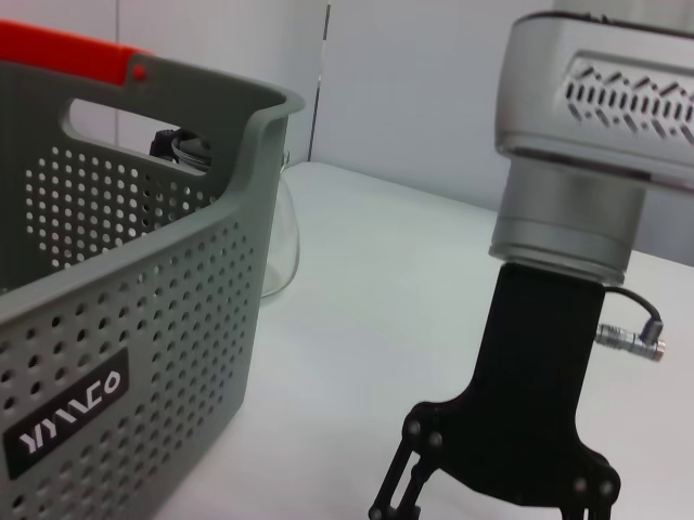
distance from camera to point (254,445)?

14.9 inches.

Give me the depth of point (361,387).

17.7 inches.

So how far away from us is point (363,468) in this picture?

14.8 inches.

Guess how far point (491,228) is from the lens.

31.0 inches.

